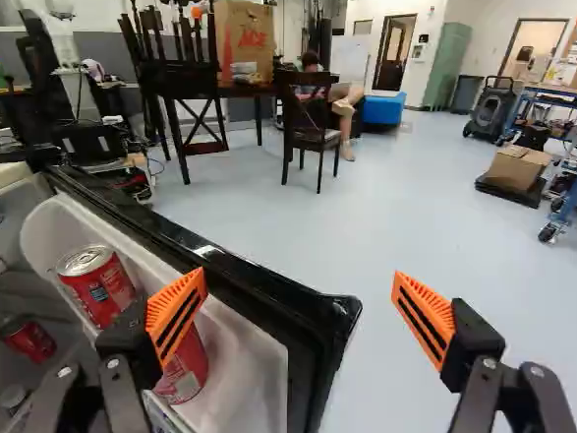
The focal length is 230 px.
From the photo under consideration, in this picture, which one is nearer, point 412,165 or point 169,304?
point 169,304

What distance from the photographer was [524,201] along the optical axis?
78.90 inches

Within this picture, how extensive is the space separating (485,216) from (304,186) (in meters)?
1.509

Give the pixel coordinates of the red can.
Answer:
(101, 289)

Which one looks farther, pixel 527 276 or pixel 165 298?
pixel 527 276

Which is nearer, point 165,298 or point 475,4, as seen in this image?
point 165,298

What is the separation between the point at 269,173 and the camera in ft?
7.867

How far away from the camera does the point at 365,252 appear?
138.6cm

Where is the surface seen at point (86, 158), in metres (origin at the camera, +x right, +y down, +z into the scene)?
(-1.194, -0.338, 1.450)

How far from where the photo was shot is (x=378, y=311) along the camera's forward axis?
3.399 ft

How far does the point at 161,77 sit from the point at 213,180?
33.25 inches

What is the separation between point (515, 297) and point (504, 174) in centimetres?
175.2

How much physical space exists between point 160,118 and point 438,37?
5994 mm

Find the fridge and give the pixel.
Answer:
(7,237)

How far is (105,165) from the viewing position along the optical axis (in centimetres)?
148.7

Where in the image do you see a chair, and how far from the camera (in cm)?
(311,135), 194.5 cm

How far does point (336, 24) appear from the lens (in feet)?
21.193

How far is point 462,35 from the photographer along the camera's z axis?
5.135 meters

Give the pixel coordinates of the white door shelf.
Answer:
[259,380]

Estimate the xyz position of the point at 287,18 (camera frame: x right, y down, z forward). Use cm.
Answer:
(-1.5, -542.2, 652.6)

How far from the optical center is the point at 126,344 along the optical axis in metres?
0.106
